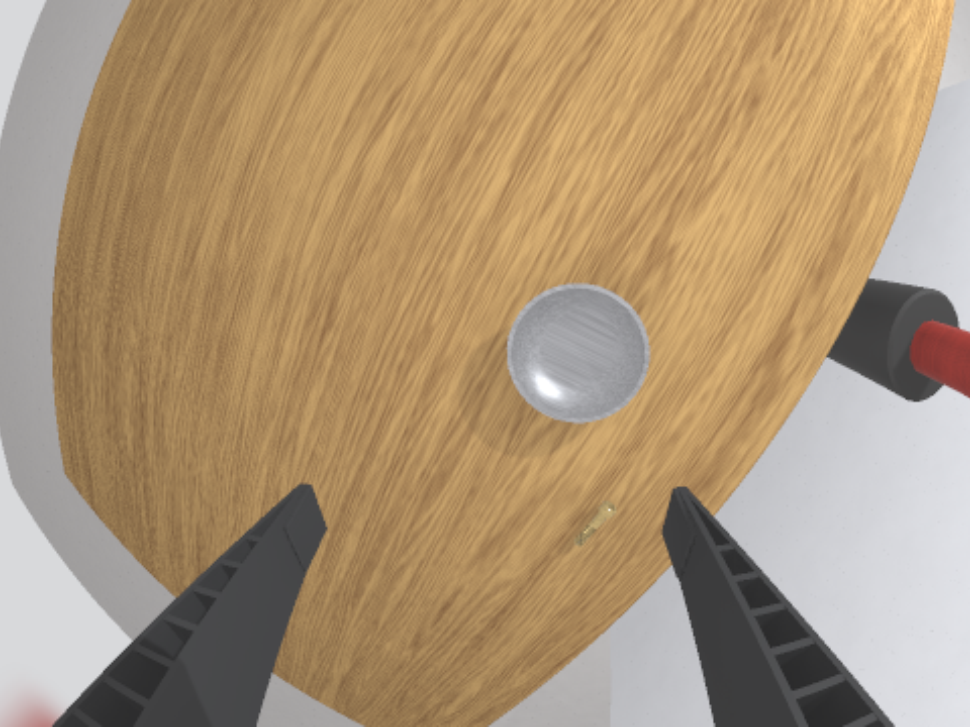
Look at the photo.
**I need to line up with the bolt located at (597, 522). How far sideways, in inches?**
Right by 2.6 inches

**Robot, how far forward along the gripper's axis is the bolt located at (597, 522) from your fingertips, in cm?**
15.2 centimetres

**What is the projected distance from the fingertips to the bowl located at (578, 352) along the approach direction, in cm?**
18.1 centimetres

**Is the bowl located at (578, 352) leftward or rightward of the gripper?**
Right

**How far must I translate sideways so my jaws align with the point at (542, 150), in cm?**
Right by 2.2 centimetres

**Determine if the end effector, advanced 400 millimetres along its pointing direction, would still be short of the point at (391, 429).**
Nope

